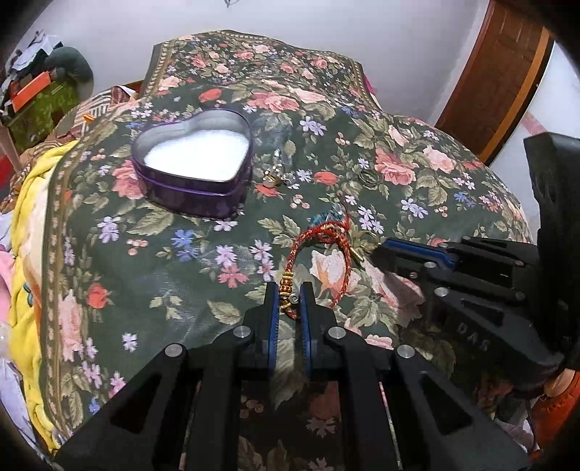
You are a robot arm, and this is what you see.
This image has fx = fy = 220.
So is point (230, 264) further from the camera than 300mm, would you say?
No
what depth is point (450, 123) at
1518mm
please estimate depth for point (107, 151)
157mm
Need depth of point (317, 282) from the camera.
136mm
